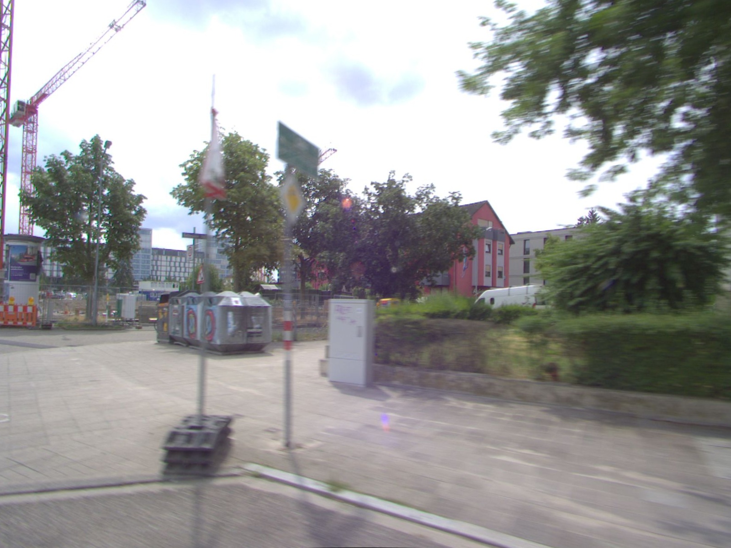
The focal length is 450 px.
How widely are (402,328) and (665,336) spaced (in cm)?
386

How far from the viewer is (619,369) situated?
6.31 meters

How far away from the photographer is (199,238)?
17242 millimetres

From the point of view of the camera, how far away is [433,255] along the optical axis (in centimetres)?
2122

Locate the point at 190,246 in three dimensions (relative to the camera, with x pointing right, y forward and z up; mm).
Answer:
(-6907, 17591, 1022)

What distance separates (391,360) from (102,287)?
2020cm

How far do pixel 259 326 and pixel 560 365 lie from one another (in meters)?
7.49

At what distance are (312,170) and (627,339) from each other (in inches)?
189

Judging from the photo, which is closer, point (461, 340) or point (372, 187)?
point (461, 340)

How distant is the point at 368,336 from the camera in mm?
7780

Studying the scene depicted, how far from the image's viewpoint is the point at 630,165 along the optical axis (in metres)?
6.89

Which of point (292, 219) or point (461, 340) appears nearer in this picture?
point (292, 219)

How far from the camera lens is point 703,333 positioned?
228 inches

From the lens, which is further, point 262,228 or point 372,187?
point 372,187

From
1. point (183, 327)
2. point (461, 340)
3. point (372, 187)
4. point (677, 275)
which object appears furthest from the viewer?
point (372, 187)

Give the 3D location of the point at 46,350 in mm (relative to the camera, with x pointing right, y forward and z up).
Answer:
(-8712, 12098, -2017)

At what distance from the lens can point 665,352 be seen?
6.03 m

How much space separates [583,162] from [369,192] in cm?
1676

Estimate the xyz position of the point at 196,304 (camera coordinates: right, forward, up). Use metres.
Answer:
(-4.91, 12.94, -0.85)

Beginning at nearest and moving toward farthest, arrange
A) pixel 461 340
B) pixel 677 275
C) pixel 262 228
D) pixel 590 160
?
1. pixel 590 160
2. pixel 461 340
3. pixel 677 275
4. pixel 262 228

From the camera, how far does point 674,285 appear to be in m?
9.30

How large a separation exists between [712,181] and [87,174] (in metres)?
24.5

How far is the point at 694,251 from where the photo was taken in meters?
9.04
